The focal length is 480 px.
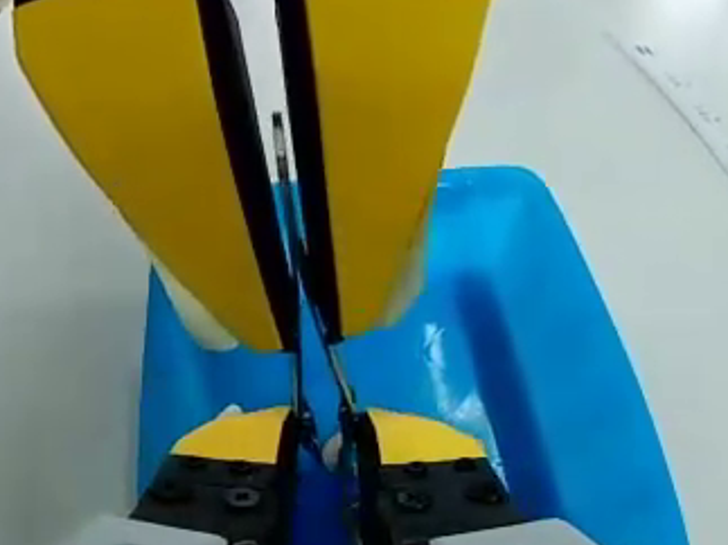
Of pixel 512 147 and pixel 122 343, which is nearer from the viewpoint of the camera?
pixel 122 343

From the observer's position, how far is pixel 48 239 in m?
0.183

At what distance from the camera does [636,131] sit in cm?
25.1

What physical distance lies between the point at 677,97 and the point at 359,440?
334mm

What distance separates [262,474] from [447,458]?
0.035 m

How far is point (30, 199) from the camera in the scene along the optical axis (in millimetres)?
196

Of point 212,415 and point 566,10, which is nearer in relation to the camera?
point 212,415

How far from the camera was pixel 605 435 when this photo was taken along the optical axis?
0.378 feet

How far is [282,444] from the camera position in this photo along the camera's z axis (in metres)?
0.093

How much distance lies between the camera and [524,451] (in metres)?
0.145

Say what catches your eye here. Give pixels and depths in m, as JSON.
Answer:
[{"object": "blue container", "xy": [566, 323], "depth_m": 0.134}]

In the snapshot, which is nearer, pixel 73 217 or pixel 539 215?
pixel 539 215

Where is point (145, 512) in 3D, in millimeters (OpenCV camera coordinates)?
(-34, 41, 65)

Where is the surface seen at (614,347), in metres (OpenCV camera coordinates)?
(0.066, 0.022, 0.113)

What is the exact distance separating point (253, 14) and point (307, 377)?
0.277 m

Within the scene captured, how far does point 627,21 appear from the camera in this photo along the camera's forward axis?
0.352m

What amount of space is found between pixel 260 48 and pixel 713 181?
303 mm

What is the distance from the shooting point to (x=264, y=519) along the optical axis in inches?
2.69
